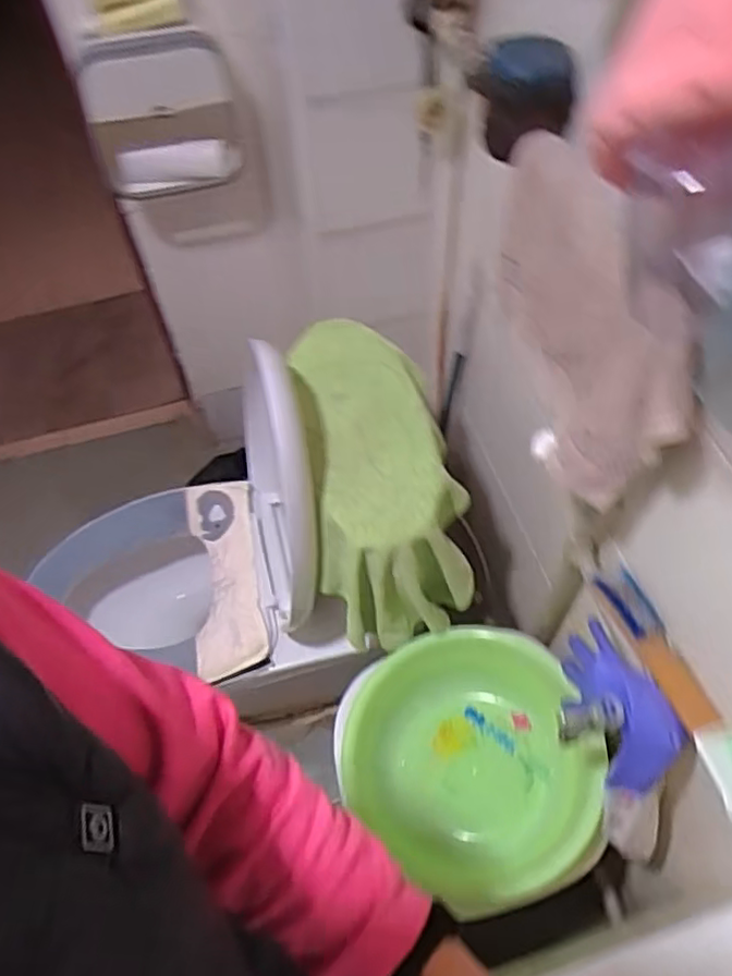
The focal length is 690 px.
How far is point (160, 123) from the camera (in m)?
1.048
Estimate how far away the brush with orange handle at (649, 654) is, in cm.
75.1
